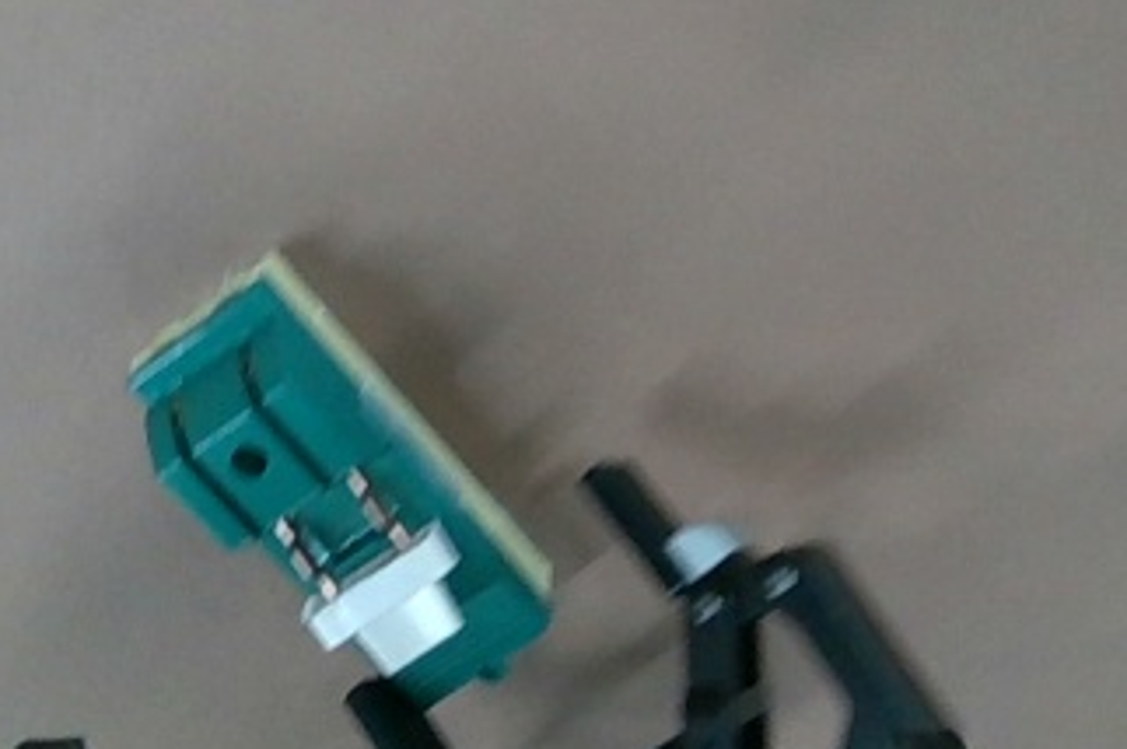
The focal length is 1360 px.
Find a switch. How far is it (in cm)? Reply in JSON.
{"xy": [337, 474], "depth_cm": 31.3}
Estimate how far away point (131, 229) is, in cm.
33.9
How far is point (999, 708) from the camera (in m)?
0.397
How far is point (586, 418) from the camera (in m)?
0.361
